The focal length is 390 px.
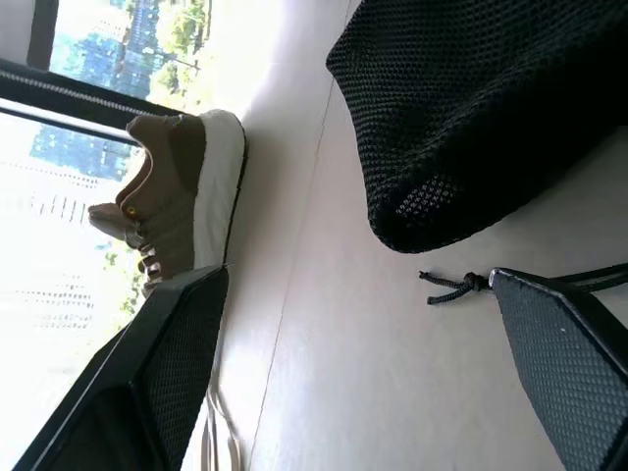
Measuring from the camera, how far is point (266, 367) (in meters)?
0.257

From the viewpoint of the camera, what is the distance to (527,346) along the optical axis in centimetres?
8.6

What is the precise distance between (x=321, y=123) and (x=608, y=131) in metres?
0.174

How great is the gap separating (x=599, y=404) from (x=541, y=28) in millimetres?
90

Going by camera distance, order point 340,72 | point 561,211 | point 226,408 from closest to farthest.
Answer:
point 561,211
point 340,72
point 226,408

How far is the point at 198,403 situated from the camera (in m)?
0.079

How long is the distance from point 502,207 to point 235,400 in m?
0.251

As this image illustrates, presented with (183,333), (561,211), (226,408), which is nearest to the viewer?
(183,333)

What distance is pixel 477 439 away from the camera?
11.7 cm

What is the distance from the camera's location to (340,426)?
0.179m

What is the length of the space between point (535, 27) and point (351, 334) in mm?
136

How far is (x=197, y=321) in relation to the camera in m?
0.080

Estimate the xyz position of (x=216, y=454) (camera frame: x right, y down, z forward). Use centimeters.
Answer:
(-7.7, 17.0, 30.0)

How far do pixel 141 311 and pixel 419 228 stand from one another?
88 mm

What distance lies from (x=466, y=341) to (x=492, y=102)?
75 millimetres

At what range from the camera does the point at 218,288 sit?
0.307ft

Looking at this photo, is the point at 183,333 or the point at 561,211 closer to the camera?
the point at 183,333

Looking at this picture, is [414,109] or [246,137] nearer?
[414,109]

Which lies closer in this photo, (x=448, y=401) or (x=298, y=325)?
(x=448, y=401)

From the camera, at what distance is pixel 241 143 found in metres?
0.385

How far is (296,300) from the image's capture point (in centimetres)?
23.4

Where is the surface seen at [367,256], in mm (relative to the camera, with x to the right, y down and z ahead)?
(25, 9, 179)

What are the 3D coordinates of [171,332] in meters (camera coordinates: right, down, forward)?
(-0.025, 0.017, 0.068)
